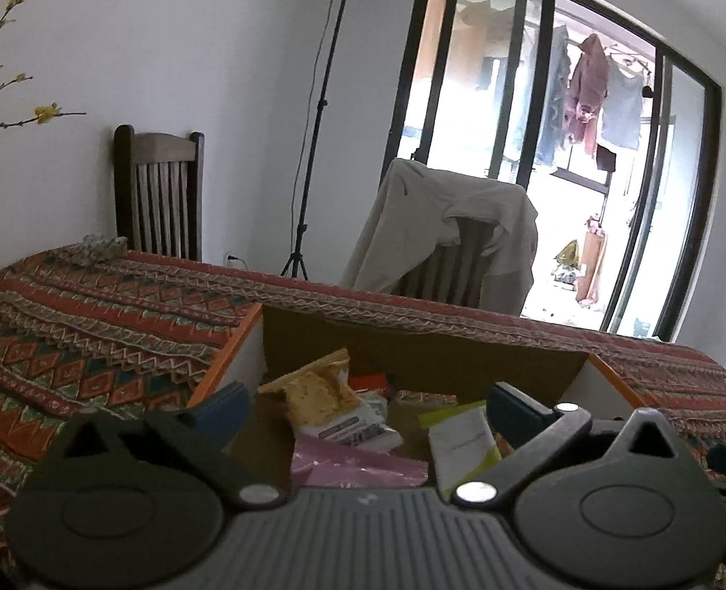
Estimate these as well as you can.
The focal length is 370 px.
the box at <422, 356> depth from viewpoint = 325 mm.
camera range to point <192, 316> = 406 mm.
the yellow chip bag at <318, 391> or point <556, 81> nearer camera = The yellow chip bag at <318, 391>.
